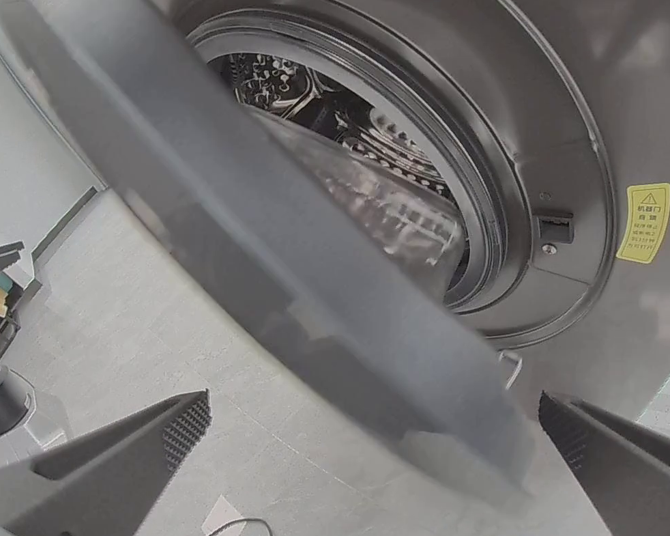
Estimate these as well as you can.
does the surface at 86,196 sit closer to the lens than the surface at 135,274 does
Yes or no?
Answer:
No
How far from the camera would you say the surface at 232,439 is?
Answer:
Roughly 75.8 cm
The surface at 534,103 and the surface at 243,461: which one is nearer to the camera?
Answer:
The surface at 534,103
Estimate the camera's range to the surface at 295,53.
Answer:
Roughly 16.7 cm
